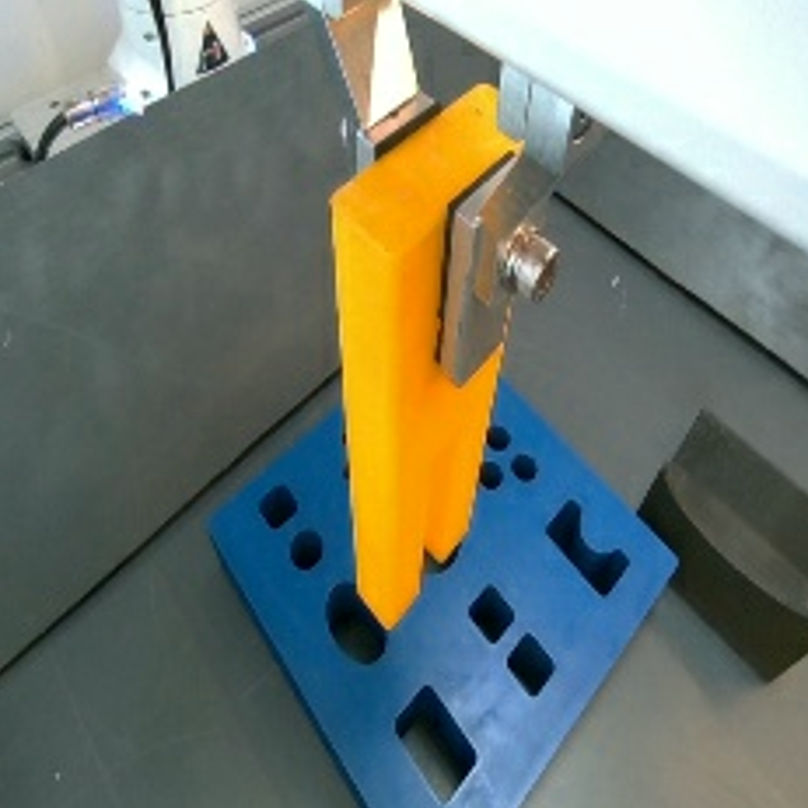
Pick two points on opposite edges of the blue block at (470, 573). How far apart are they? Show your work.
Real size ≈ 22.7 cm
Endpoints: (315, 716), (586, 468)
Apparent size = √((586 - 315)² + (716 - 468)²) = 367 px
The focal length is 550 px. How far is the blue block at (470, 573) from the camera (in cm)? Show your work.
Distance = focal length × real size / apparent size = 550 × 22.7 / 367 = 34.0 cm
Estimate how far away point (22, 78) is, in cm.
64.4
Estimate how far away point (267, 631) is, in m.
0.338
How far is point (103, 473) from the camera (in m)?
0.389
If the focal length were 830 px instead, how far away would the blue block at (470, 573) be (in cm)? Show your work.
Distance = focal length × real size / apparent size = 830 × 22.7 / 367 = 51.3 cm
